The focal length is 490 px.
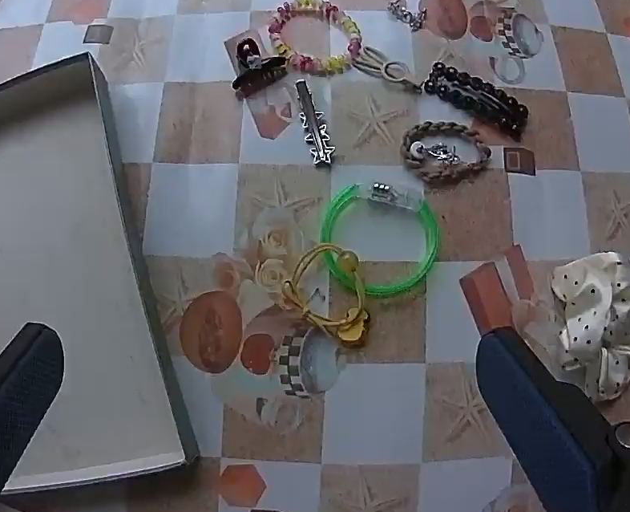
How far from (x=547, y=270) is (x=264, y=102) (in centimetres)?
23.8

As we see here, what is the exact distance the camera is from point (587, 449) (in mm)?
73

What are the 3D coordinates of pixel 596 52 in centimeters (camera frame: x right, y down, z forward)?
(25.2, -16.5, 35.5)

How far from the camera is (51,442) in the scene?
0.971 feet

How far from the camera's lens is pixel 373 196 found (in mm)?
330

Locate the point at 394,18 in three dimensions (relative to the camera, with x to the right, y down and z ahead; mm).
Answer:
(68, -187, 360)

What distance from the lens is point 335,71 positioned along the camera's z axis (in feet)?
1.152

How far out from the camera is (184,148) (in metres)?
0.341

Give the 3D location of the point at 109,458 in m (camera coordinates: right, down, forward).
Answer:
(-0.135, 0.143, 0.297)

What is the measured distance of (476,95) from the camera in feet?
1.120

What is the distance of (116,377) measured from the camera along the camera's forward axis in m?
0.307

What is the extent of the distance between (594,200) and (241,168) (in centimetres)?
26.6

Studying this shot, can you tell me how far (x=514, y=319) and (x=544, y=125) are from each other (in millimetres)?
149

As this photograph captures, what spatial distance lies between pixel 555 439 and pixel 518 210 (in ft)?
0.911

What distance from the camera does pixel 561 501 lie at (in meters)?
0.076

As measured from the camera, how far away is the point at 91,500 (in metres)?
0.293

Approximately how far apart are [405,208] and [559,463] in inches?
10.36

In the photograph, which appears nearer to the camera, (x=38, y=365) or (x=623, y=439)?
(x=623, y=439)

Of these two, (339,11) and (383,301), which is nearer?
(383,301)

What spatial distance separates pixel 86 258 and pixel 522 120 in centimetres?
33.2

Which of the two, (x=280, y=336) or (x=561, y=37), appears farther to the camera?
(x=561, y=37)

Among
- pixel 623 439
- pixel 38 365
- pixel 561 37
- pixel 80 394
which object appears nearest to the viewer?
pixel 623 439

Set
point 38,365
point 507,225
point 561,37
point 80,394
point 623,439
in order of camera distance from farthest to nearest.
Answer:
1. point 561,37
2. point 507,225
3. point 80,394
4. point 38,365
5. point 623,439
